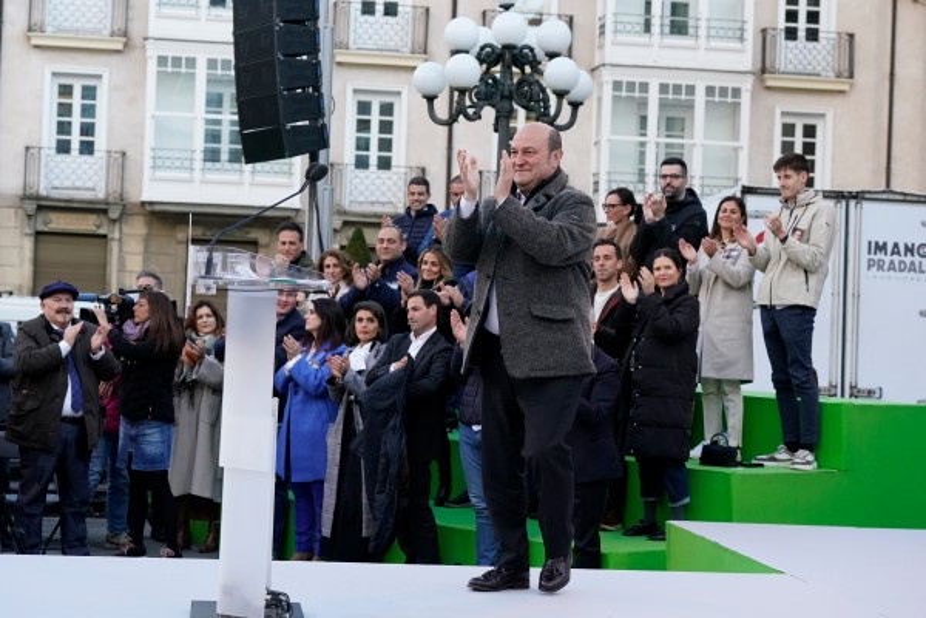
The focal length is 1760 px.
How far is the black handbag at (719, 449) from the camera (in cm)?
1182.0
